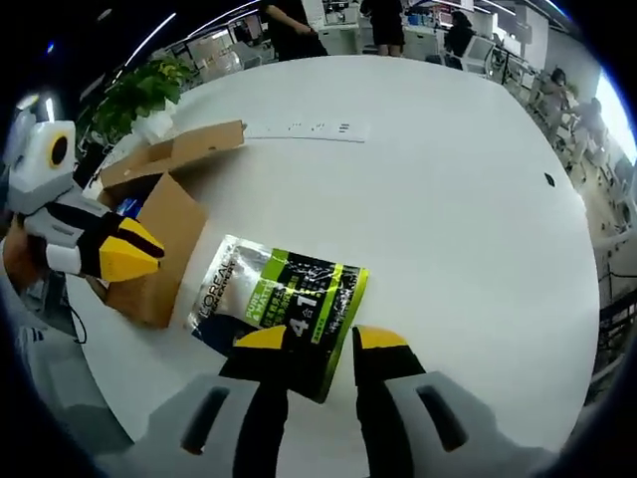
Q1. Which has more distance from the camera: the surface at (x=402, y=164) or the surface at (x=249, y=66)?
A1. The surface at (x=249, y=66)

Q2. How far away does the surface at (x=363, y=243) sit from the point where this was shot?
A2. Approximately 19.1cm

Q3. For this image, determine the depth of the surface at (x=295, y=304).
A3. Approximately 17.1cm

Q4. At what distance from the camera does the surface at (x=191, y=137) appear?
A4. Approximately 18.2cm

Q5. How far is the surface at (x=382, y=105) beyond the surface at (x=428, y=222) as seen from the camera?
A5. Approximately 12.9cm

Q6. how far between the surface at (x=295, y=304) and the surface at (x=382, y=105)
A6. Approximately 35.9cm

